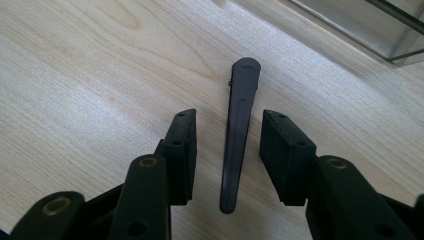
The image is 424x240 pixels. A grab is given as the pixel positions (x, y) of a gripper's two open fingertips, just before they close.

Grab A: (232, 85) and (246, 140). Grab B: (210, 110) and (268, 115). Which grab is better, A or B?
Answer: B

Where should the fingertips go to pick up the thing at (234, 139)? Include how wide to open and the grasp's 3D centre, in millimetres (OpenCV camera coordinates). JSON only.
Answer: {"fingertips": [[206, 119], [272, 123]], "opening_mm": 34, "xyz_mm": [14, 1, 112]}

